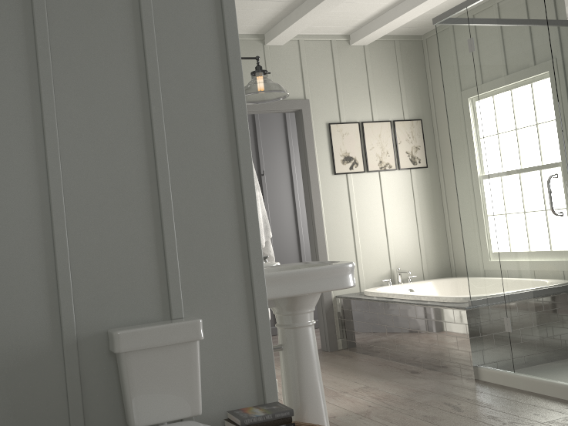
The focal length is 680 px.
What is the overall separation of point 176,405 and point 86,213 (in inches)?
29.9

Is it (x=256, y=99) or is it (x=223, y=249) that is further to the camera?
(x=256, y=99)

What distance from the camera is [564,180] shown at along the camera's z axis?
3737mm

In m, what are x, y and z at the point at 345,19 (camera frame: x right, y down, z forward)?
(0.52, -1.63, 5.76)

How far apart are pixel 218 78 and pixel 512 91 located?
2051 millimetres

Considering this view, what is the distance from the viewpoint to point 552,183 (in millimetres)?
3810

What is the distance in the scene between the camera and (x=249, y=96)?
9.70ft

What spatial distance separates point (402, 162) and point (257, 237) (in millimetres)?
3906

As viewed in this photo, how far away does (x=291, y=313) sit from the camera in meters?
3.12

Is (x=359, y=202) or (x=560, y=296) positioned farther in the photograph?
(x=359, y=202)

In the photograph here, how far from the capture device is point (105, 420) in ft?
7.90

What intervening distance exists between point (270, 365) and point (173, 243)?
616 mm

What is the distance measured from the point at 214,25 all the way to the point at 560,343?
2.59 m

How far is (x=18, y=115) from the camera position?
2349 millimetres

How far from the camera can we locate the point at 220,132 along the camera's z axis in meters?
2.67

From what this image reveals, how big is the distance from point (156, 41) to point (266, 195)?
15.3 ft

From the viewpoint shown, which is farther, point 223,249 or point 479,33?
point 479,33

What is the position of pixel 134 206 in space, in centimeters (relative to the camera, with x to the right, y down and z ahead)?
(-56, -3, 250)

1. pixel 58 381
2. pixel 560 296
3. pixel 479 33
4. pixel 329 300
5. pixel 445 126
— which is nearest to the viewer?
pixel 58 381

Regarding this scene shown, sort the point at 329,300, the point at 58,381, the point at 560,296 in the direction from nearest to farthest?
1. the point at 58,381
2. the point at 560,296
3. the point at 329,300

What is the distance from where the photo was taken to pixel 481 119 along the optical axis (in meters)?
4.25

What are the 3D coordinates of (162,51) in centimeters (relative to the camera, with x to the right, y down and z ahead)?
(-47, -62, 259)

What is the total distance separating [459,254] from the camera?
21.0ft
